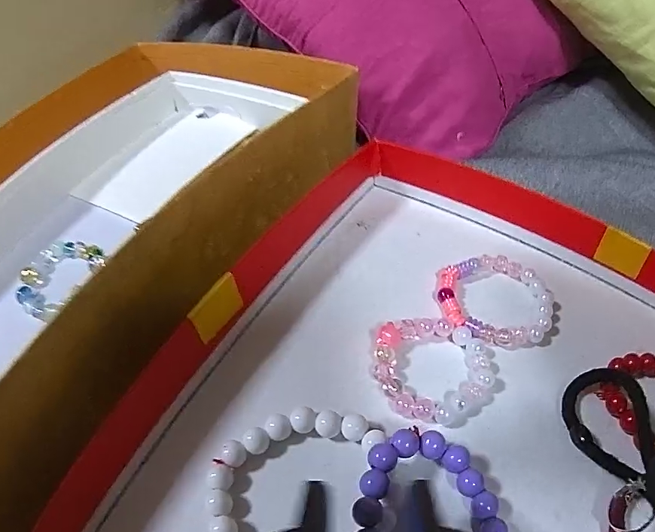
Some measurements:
Prompt: Compared with the surface at (472, 367), is the surface at (47, 335) farther from the camera?
Response: No

Prompt: Compared with the surface at (440, 266), is the surface at (208, 451) farther from the camera?
Response: No

Prompt: Compared with the surface at (13, 114), is the surface at (557, 434) farther from the camera?
Response: No

Prompt: Say how far the surface at (472, 367) is from the surface at (47, 335).
Response: 153mm

